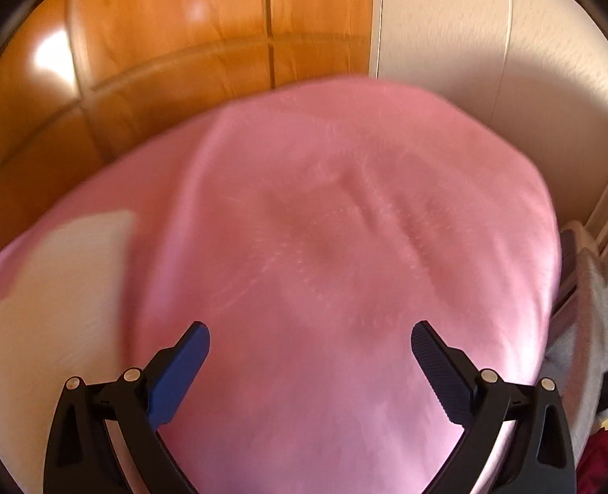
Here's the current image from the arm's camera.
From where this photo was taken, how far away is the point at (x=170, y=71)? Tell me briefly. Answer: Close to 12 inches.
Calculate the distance from the point at (x=145, y=165) to the point at (x=170, y=71). Tell me briefly. Answer: It's about 9 inches.
Which lies at the greater depth: the point at (x=192, y=136) or the point at (x=280, y=78)? Tell me briefly. Answer: Probably the point at (x=280, y=78).
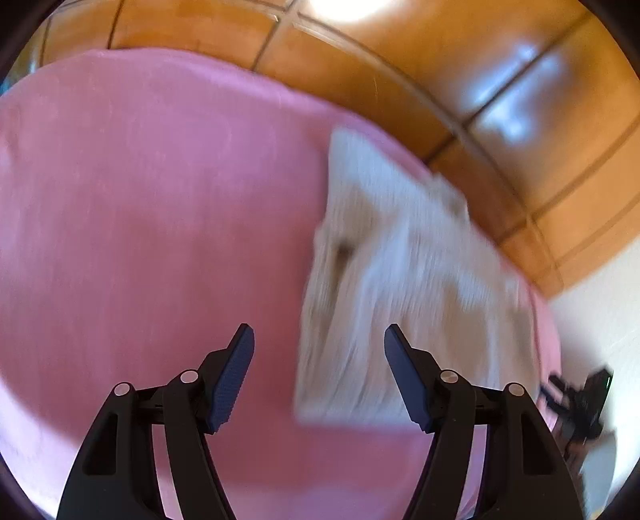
From where this photo was taken, how far away is the point at (x=189, y=119)? Tell me briefly. Answer: Close to 7 inches.
Calculate the distance from the point at (x=423, y=413) to the point at (x=189, y=119). Tell me briefly. Answer: It's about 11 inches.
Which lies at the greater depth: the point at (x=326, y=180) or the point at (x=177, y=182)? Tell me briefly. Answer: Probably the point at (x=326, y=180).
